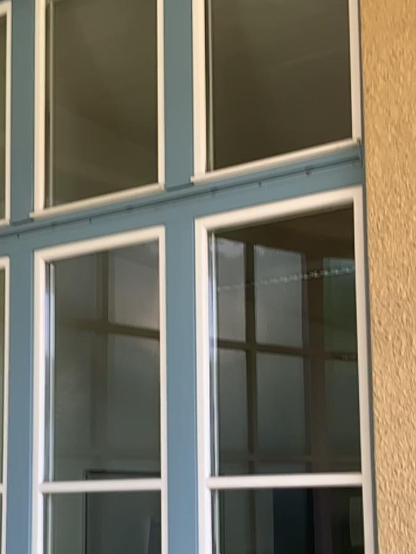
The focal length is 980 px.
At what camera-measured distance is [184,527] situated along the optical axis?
2655mm

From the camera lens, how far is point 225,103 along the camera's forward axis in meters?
4.47

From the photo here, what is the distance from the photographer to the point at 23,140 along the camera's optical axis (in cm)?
325

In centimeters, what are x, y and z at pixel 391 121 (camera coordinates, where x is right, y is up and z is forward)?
(43, 36, 238)

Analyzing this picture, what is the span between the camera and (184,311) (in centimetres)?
279

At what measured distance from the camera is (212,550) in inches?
105

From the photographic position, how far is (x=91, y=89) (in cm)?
441

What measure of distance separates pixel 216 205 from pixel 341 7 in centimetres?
120

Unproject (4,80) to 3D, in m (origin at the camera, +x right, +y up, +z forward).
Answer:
(-0.68, 0.65, 3.36)

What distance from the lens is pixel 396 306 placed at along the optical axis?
2.30 metres

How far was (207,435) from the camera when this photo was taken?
2724 mm

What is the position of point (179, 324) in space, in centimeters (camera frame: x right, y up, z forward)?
(-8, -14, 279)

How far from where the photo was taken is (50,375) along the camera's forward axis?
447 centimetres
